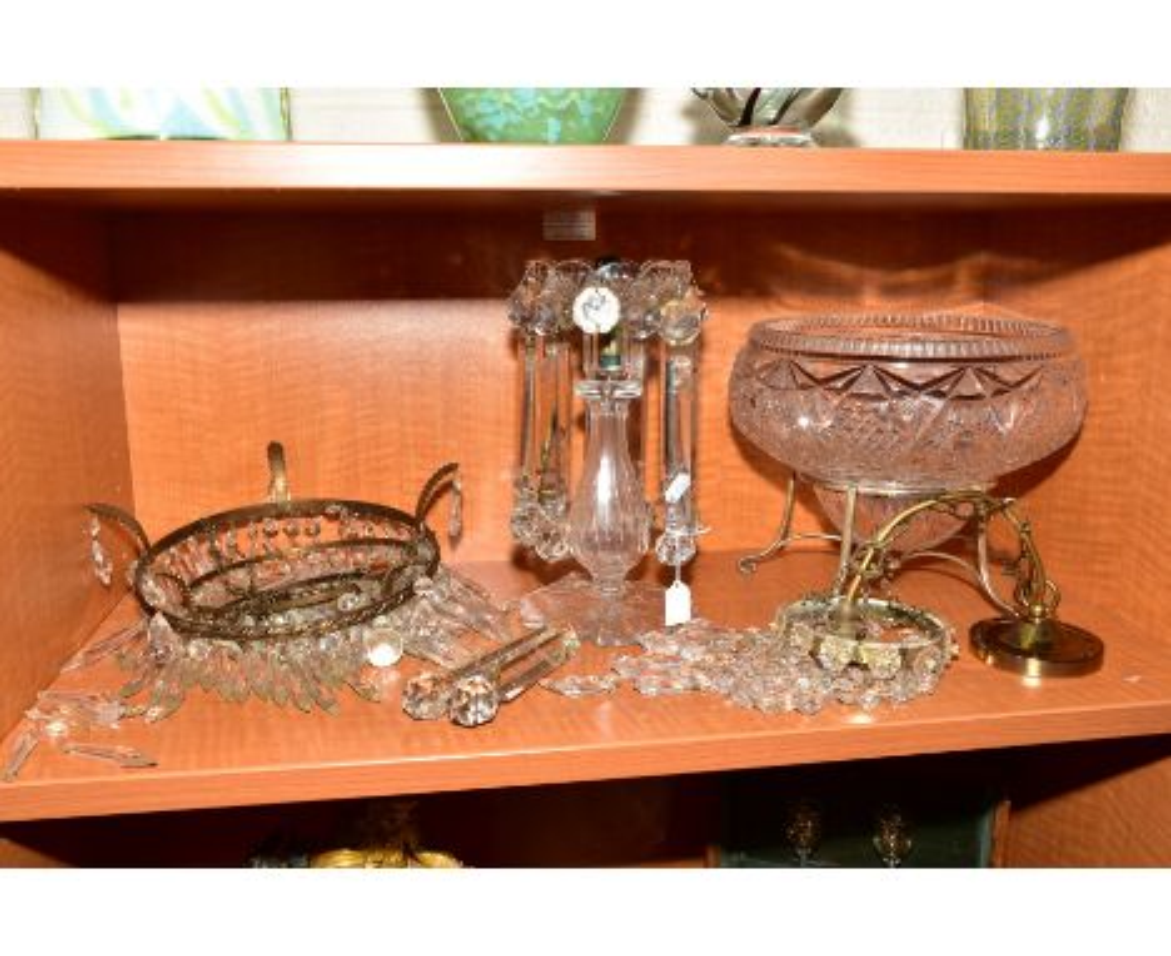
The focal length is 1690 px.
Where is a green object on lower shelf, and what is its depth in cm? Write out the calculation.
Position in the image: (854, 817)
Edge pixels: (721, 814), (994, 819)
Apparent size = sqrt((994 - 721)**2 + (819 - 814)**2) = 273 px
Actual size ~ 24.6 cm
Depth = focal length * actual size / apparent size = 1690 * 24.6 / 273 = 152.3 cm
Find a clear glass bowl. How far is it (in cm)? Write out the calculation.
Position in the image: (907, 396)
Edge pixels: (731, 396), (1084, 399)
Apparent size = sqrt((1084 - 731)**2 + (399 - 396)**2) = 353 px
Actual size ~ 28.3 cm
Depth = focal length * actual size / apparent size = 1690 * 28.3 / 353 = 135.5 cm
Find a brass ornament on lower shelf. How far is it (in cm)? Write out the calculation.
Position in the image: (386, 842)
Edge pixels: (309, 857), (451, 854)
Apparent size = sqrt((451 - 309)**2 + (857 - 854)**2) = 142 px
Actual size ~ 12.4 cm
Depth = focal length * actual size / apparent size = 1690 * 12.4 / 142 = 147.6 cm
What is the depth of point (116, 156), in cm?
115.9
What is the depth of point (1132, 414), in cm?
138.7
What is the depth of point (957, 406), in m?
1.34
